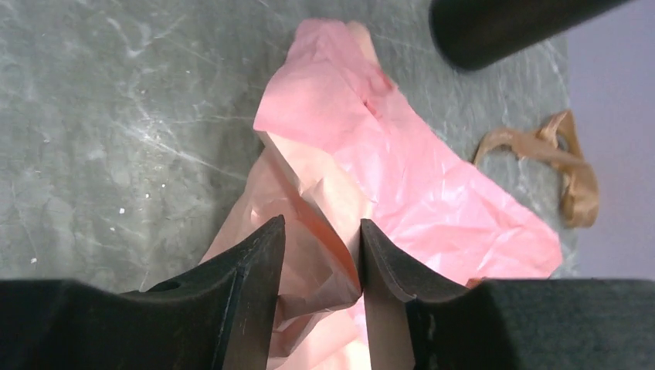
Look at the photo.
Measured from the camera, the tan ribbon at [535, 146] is 432 mm away.
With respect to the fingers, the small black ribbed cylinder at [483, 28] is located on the right.
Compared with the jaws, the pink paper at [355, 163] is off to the right.
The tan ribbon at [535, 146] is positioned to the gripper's right.
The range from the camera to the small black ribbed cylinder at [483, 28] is 317 mm.
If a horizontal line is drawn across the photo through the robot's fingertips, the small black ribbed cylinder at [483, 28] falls above it.
